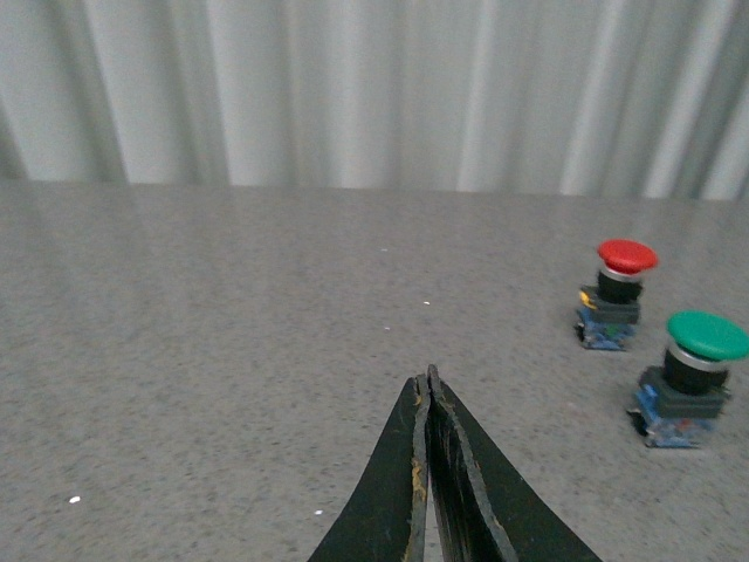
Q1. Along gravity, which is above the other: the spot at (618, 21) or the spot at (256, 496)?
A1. spot at (618, 21)

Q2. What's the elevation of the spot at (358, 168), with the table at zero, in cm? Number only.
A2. 3.4

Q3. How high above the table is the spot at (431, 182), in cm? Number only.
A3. 1.6

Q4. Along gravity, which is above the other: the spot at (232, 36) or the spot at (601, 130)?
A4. spot at (232, 36)

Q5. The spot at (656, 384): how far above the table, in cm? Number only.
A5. 3.4

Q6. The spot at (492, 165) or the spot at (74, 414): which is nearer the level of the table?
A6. spot at (74, 414)

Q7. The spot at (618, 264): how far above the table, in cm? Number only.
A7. 7.1

